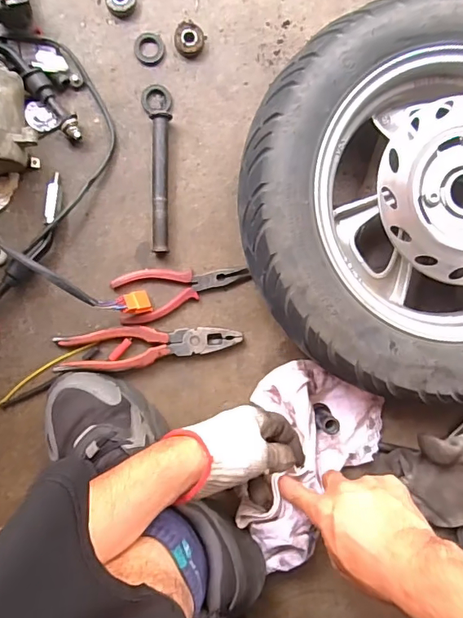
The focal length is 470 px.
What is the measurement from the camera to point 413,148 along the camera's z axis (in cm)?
41.6

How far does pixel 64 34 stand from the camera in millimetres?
492

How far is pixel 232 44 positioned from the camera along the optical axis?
1.671 ft

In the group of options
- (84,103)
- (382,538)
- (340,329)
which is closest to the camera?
(382,538)

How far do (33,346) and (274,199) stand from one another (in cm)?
29.6

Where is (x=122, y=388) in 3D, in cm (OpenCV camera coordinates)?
(-11.4, 8.3, 49.0)

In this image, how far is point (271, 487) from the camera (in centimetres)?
44.6

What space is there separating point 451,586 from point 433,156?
13.55 inches

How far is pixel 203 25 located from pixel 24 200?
0.883 ft

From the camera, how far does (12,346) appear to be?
496 mm

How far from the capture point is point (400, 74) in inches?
17.36

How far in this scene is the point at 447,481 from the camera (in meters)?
0.519

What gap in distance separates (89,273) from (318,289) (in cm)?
24.7

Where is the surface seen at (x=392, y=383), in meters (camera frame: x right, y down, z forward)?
(0.150, 0.069, 0.435)

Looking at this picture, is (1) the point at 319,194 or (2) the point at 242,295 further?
(2) the point at 242,295

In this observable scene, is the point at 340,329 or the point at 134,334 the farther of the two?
the point at 134,334

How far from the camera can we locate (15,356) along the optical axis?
498mm

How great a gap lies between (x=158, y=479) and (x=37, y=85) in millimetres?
398

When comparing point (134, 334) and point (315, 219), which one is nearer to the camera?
point (315, 219)

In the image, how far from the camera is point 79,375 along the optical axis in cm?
48.4

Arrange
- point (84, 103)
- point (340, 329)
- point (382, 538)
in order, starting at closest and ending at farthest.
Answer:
point (382, 538)
point (340, 329)
point (84, 103)

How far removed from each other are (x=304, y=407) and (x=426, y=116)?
0.978 ft

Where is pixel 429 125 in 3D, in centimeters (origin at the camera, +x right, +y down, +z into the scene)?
(17.7, -16.4, 41.8)
